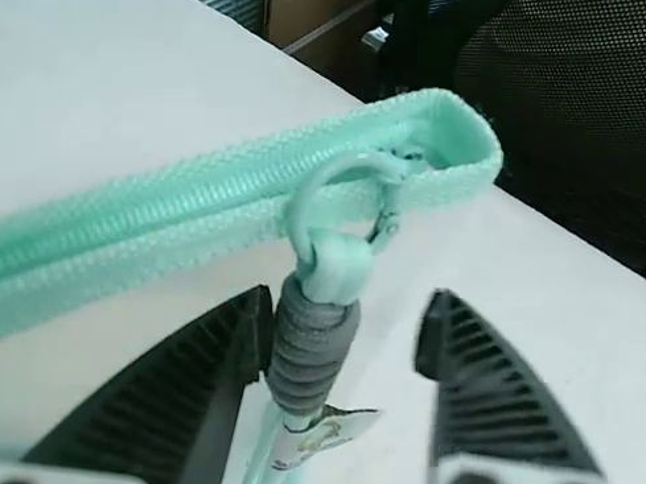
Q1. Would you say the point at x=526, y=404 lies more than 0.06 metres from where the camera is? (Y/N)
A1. Y

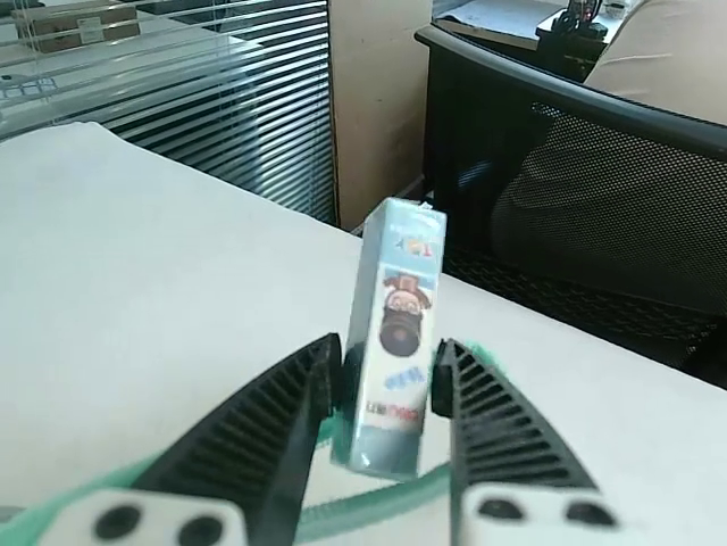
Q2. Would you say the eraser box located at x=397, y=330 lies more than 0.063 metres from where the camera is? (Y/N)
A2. Y

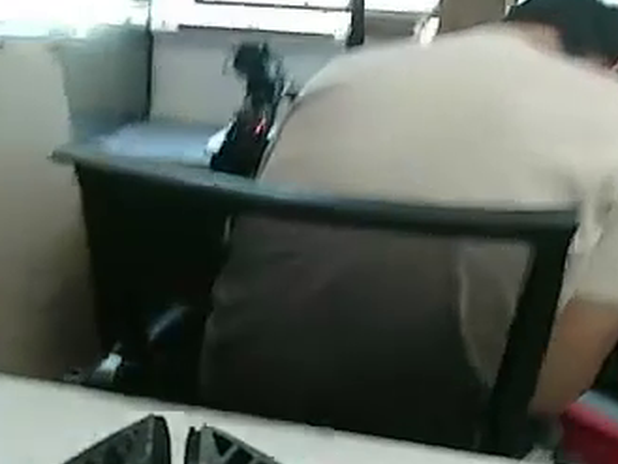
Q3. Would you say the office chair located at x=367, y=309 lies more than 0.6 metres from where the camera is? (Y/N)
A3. Y

